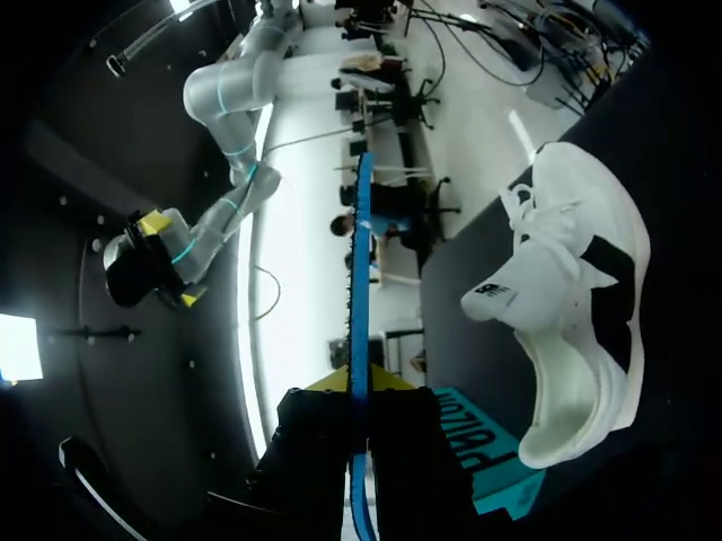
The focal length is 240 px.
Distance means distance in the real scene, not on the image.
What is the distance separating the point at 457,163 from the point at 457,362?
6.691ft

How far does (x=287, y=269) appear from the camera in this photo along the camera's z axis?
3.227 metres

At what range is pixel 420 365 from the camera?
2.500m

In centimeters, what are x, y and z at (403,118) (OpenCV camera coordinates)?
(49.6, -188.3, 236.4)

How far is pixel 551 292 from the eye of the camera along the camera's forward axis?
0.383 ft

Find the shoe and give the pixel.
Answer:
(575,327)

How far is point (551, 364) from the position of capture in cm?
14.6

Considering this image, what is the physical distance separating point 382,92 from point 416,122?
3.129ft

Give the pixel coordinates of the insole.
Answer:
[361,283]

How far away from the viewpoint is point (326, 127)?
3.559m

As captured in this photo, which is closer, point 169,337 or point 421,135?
point 169,337

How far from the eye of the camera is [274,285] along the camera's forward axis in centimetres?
320.2

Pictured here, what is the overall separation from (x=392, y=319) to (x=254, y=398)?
217.8 centimetres

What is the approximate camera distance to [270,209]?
3.357m

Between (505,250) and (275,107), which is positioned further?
(275,107)

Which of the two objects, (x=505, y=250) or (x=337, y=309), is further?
(x=337, y=309)

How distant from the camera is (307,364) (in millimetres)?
3049

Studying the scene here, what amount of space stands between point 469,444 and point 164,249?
54.4 cm

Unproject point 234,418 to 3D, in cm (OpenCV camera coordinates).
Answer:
(-188.4, 210.0, 269.2)
